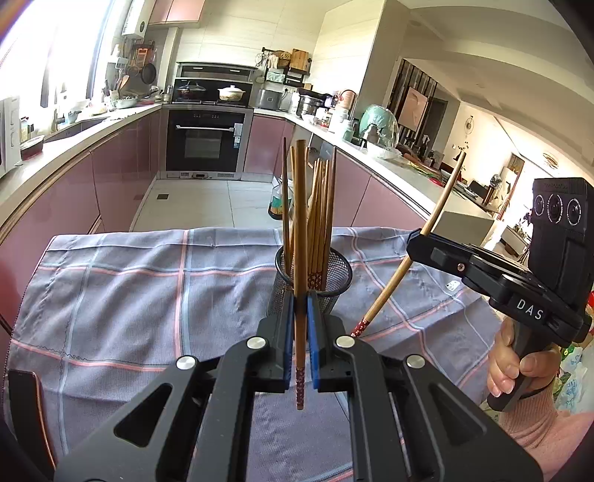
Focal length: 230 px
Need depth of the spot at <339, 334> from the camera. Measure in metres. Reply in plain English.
Somewhere near 0.09 metres.

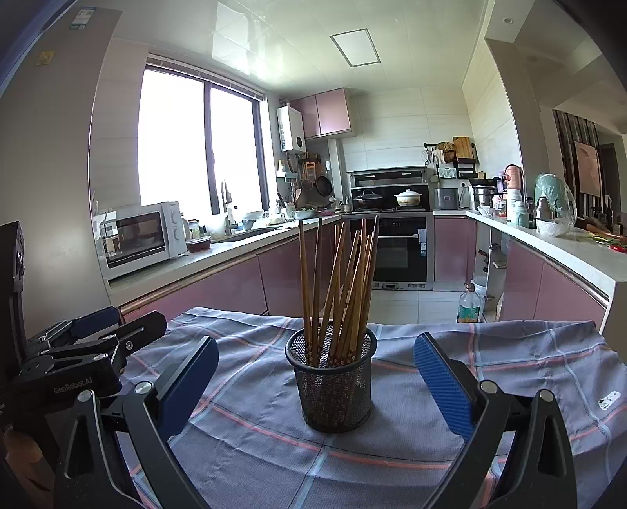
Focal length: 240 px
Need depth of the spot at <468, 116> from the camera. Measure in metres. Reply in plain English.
Somewhere near 1.89 metres.

